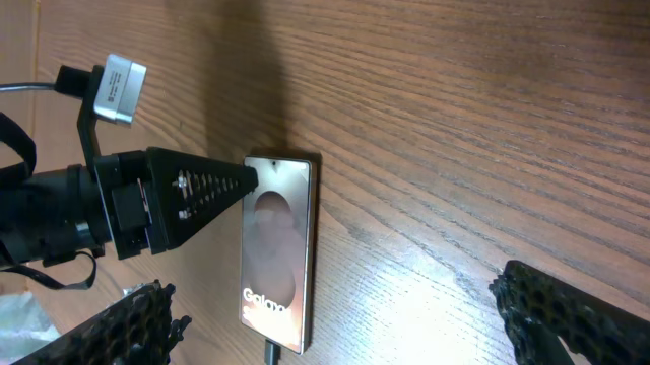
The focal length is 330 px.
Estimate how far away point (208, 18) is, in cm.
32.1
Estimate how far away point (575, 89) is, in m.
0.168
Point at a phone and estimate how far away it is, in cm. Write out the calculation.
Pixel: (278, 211)
Edges: (275, 342), (280, 159)
Apparent size = sqrt((280 - 275)^2 + (342 - 159)^2) = 183 px
Actual size ≈ 16.2 cm
Distance from the camera = focal length * actual size / apparent size = 330 * 16.2 / 183 = 29.2 cm
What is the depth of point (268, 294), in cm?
29.1
